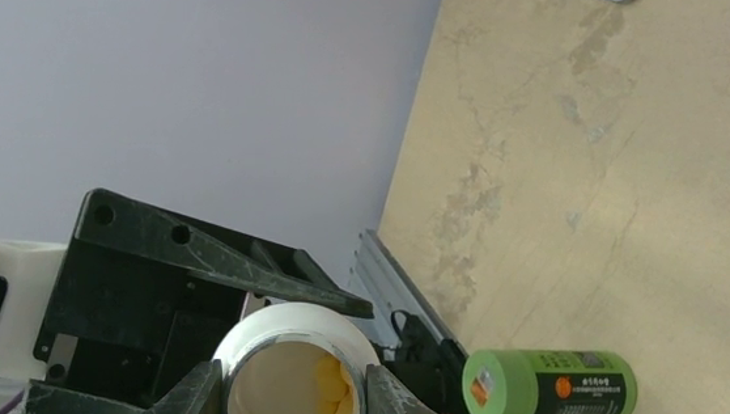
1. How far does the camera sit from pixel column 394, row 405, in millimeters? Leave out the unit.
103
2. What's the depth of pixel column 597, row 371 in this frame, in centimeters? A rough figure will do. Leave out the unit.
40
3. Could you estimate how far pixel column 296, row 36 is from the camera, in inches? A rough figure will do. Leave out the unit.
28
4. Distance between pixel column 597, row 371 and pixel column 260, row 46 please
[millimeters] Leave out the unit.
512
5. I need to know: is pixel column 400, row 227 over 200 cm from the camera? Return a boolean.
False
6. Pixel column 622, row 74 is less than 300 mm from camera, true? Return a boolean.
False
